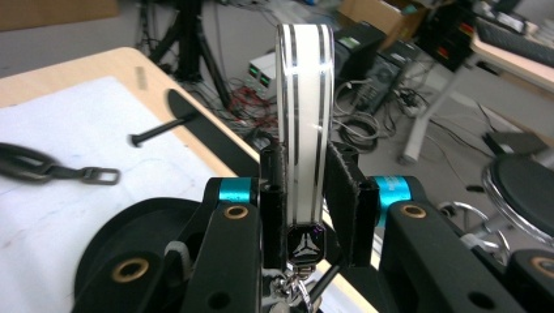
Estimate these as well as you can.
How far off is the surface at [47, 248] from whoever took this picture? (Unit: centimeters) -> Somewhere near 28.1 centimeters.
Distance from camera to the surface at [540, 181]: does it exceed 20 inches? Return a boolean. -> True
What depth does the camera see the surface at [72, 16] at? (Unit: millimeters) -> The depth is 1444 millimeters.
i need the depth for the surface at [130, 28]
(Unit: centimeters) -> Depth: 159.1 centimeters.
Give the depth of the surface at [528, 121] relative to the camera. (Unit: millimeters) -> Somewhere near 1851 millimeters.
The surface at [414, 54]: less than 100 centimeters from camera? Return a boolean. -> False
